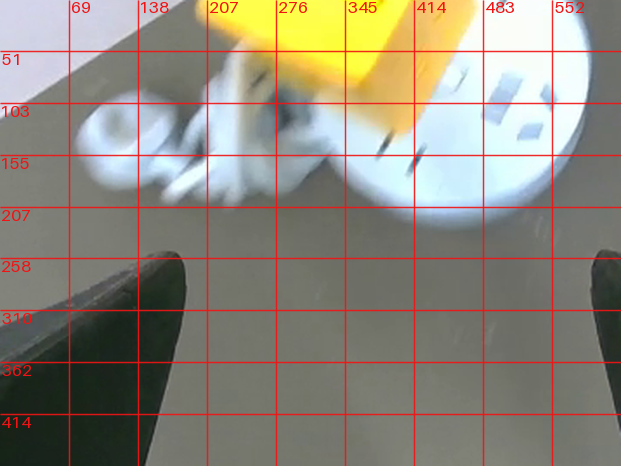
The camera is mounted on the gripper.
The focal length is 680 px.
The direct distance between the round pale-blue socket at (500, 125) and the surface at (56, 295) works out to 8 in.
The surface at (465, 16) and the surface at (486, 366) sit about 5 in from each other.
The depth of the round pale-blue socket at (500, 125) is 9 in.
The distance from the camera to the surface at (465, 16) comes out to 9 in.
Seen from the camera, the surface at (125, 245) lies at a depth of 12 in.
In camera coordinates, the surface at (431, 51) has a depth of 8 in.
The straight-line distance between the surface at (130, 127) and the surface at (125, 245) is 2 in.
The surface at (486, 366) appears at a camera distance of 10 in.
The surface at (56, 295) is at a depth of 12 in.
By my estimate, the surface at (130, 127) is 11 in from the camera.
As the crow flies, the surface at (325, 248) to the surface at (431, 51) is 4 in.
